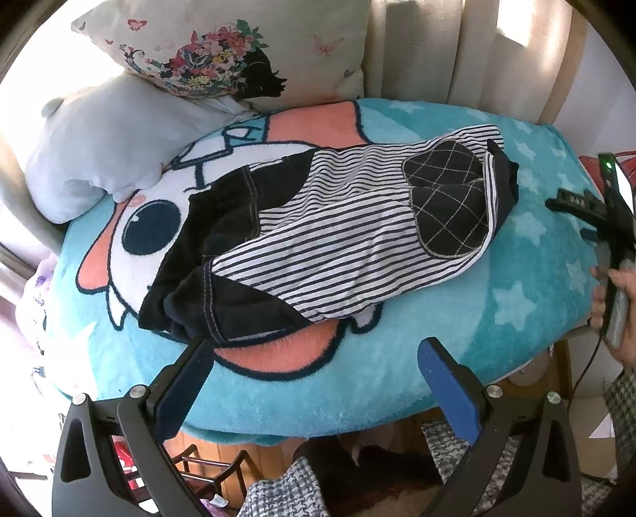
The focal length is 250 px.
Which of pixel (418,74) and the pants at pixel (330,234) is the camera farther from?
That's pixel (418,74).
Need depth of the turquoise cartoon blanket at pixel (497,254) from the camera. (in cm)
Depth: 21.2 cm.
